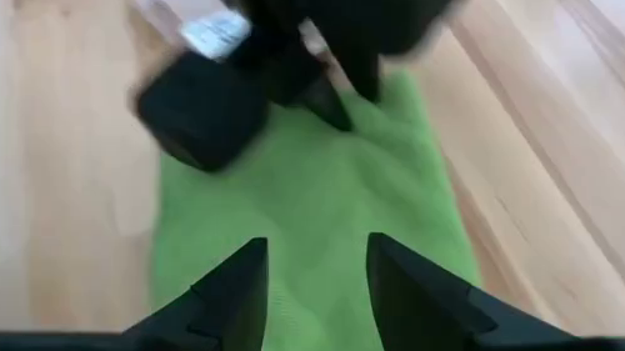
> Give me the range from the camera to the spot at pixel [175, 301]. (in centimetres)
6.6
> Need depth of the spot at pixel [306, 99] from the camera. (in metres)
0.201
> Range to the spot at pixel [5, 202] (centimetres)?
24.4
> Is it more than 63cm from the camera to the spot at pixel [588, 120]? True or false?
False
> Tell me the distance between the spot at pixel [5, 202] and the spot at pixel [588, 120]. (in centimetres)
37.4
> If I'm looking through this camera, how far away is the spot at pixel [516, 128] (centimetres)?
26.5
